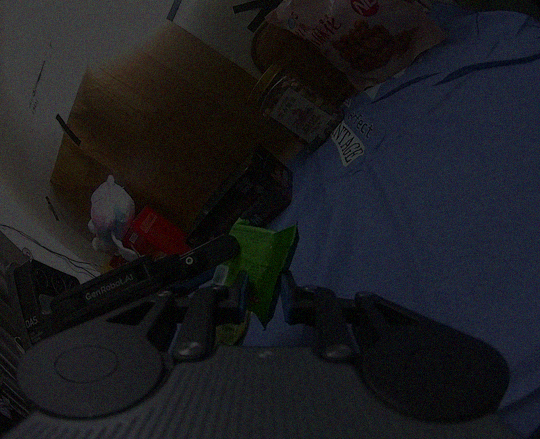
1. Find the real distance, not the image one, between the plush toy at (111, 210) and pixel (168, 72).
34.6 cm
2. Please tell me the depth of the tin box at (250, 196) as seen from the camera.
38.2 cm
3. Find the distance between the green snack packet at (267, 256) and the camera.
15.4 cm
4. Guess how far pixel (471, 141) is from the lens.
14.6 cm
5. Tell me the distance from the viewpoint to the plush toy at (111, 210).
53.3 cm
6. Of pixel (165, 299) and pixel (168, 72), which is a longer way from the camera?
Pixel (168, 72)
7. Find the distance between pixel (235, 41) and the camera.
41.9 cm
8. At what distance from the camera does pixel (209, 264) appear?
16.6 cm
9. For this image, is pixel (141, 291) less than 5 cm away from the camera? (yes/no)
No
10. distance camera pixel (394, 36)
25.5 cm
